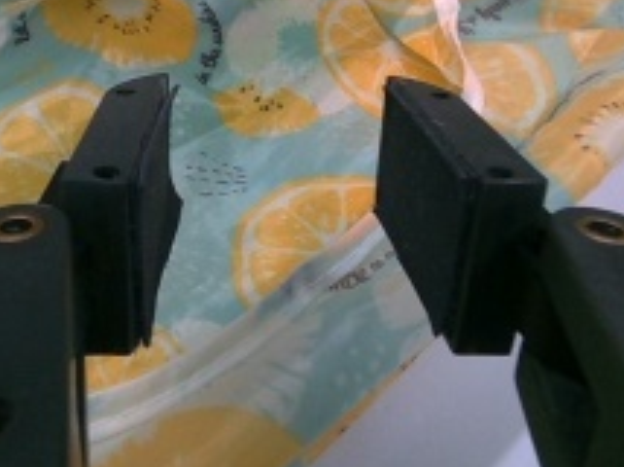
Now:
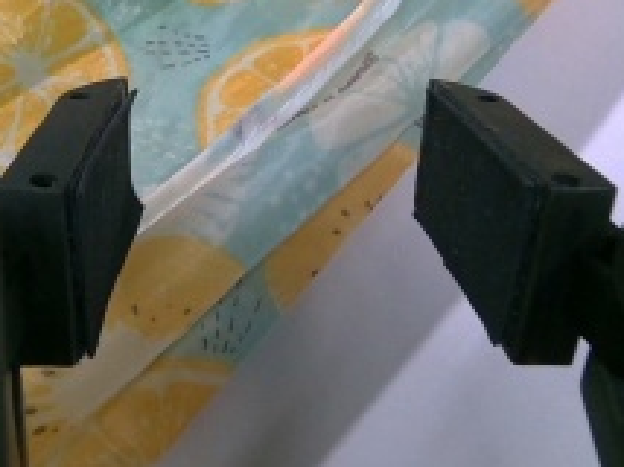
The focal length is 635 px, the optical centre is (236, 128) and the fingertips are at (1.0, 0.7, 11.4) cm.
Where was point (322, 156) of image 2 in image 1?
[386, 335]
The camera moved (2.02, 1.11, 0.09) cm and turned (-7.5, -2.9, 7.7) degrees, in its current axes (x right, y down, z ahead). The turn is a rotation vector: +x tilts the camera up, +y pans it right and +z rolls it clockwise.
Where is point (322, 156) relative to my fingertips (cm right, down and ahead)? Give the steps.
Same point in image 1: (386, 335)
Lens distortion: small
Corrected for the turn = (386, 335) rotated by (7.5, 2.9, -7.7) degrees = (436, 225)
Parallax in x = 436 - 322 = 114 px
Pixels from centre = 436 - 236 = 200 px
Depth = (focal length * move right - pixels from centre * move ahead) / parallax = (635 * 2.02 - 200 * 0.09) / 114 = (1282.7 - 18) / 114 = 1264.7 / 114 = 11.1 cm
Right of the camera = (x - centre x) * depth / focal length = (322 - 236) * 11.1 / 635 = 1.5 cm
Down from the camera = (y - centre y) * depth / focal length = (156 - 128) * 11.1 / 635 = 0.5 cm
From the fingertips = (right, down, depth) - fingertips = (1.5, 0.5, 11.1) - (1.0, 0.7, 11.4) = (0.5, -0.2, -0.3) cm
Between the fingers? yes
